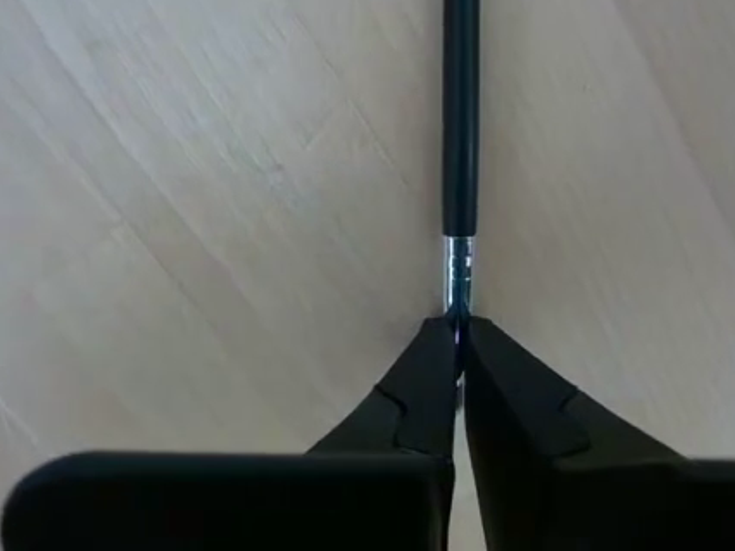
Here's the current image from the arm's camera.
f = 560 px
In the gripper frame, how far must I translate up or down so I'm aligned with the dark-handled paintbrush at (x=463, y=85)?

up by 4.9 centimetres

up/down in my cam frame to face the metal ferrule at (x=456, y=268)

up

